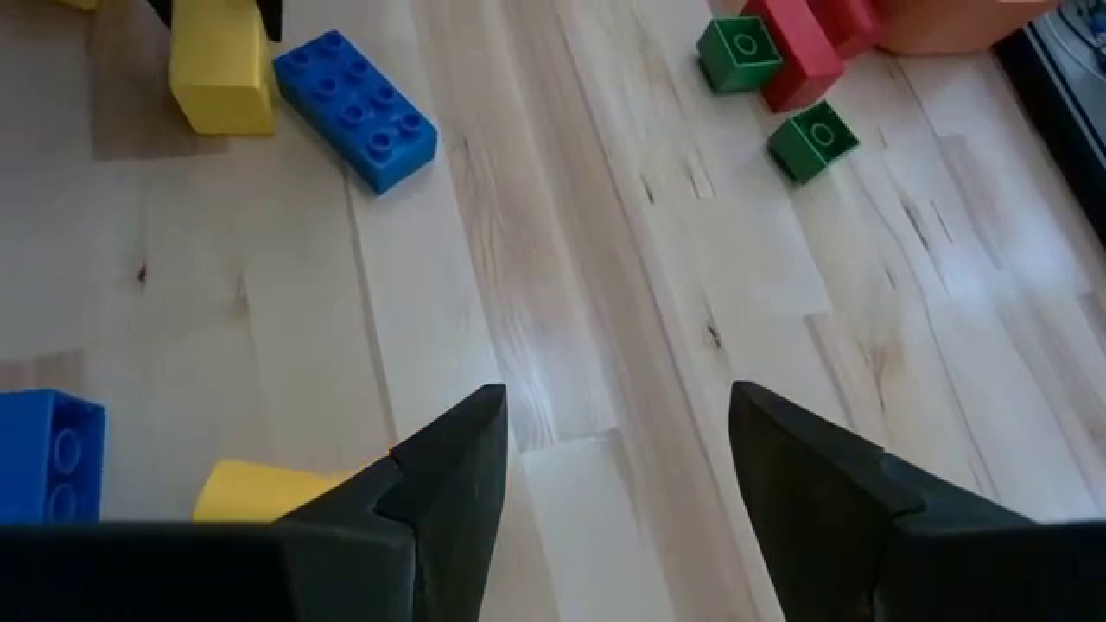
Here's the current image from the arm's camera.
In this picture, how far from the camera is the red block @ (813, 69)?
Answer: That's 11.5 inches.
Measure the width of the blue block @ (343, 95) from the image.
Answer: 1.4 inches wide.
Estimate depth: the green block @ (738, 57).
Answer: It's about 11.8 inches away.
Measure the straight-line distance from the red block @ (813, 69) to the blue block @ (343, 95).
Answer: ~9.2 inches
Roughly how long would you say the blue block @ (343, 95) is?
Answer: 2.6 inches.
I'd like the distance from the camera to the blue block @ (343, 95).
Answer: Around 8.9 inches.
